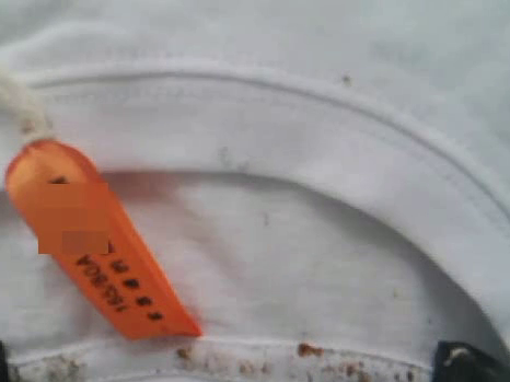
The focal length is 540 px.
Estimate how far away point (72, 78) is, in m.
0.103
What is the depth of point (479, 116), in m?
0.110
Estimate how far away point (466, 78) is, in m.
0.108
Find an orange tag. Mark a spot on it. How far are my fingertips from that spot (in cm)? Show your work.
Where the fingertips would meet: at (224, 380), depth: about 12.0 cm
Orange tag: at (77, 217), depth: about 10.1 cm
Ahead = object depth - fingertip depth = 10.1 - 12.0 = -1.9 cm
Right of the fingertips: about -2.8 cm
Down from the fingertips: about -3.6 cm
Straight-line distance = sqrt(ahead^2 + right^2 + down^2) = sqrt((-1.9)^2 + (-2.8)^2 + (-3.6)^2) = 4.9 cm
